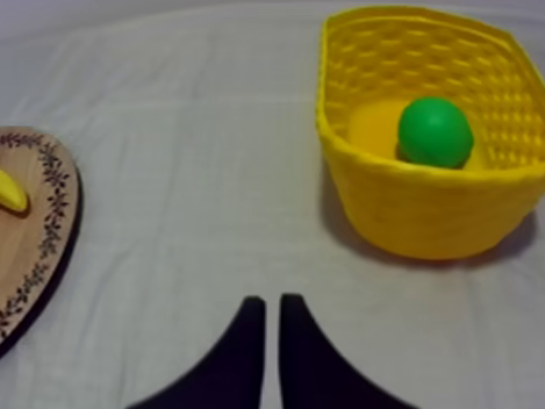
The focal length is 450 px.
1. I need the actual distance from the basket near (432, 222) to the bare table near (188, 149), not the on-screen one. Report lengths in millimeters.
228 mm
2. Which object has the greater depth, the surface at (395, 63) or the surface at (27, 23)?
The surface at (27, 23)
3. Between the basket near (432, 222) and the bare table near (188, 149), which is nearer the lens?
The basket
4. Which one is closer up, the surface at (501, 308) or the pear near (435, 131)?
The surface at (501, 308)
